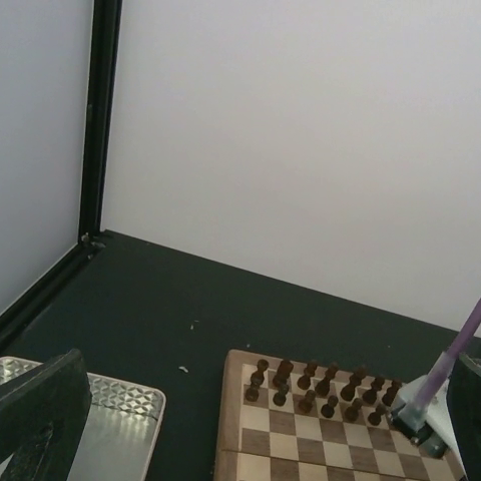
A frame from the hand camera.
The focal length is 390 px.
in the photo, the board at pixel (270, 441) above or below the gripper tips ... below
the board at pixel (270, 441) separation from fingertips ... 14.3 in
